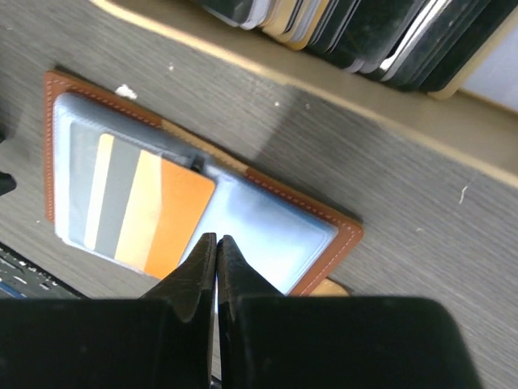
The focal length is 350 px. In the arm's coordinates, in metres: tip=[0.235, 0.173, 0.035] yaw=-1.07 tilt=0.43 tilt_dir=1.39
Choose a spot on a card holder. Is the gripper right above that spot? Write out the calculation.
Card holder: at (61, 83)
Where the gripper would land: (228, 216)
Error right in the picture ≈ -0.083 m
Error up in the picture ≈ 0.052 m
Picture right, in the arm's axes = (cos(yaw), sin(yaw)) = (cos(-1.07), sin(-1.07)) = (0.480, -0.877)
Picture up, in the arm's axes = (-sin(yaw), cos(yaw)) = (0.877, 0.480)
Move = error right × picture right + error up × picture up = -0.083 × (0.480, -0.877) + 0.052 × (0.877, 0.480) = (0.006, 0.098) m
Goal = tip + move = (0.235, 0.173) + (0.006, 0.098) = (0.241, 0.271) m
Length of the move = √(0.006² + 0.098²) = 0.098 m
Lined up (within 0.02 m)? 0.098 ≥ 0.02, so no
